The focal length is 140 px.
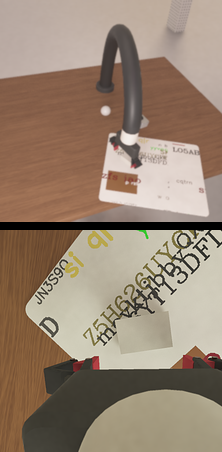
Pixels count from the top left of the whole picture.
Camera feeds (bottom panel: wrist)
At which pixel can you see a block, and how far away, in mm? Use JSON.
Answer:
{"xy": [144, 332], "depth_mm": 153}

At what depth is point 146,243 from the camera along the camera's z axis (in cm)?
15.8

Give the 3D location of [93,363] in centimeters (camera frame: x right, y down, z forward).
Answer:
(-1.5, 2.1, 13.1)

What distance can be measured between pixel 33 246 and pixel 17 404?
0.745 feet

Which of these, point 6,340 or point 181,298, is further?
point 6,340

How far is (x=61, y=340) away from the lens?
0.20 metres

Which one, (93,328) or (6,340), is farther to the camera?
(6,340)

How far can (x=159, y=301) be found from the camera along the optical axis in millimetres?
164

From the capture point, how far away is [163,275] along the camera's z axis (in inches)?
6.26

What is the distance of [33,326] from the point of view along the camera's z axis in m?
0.20

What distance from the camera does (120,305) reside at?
17.4cm

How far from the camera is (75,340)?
193 millimetres

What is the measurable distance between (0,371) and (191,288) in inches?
11.44

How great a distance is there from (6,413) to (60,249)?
257 mm

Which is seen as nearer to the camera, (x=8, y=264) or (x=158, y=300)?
(x=158, y=300)

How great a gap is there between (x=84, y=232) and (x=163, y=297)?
12.2 centimetres

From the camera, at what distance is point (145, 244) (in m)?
0.16

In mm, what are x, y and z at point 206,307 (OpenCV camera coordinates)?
(114, -40, 154)
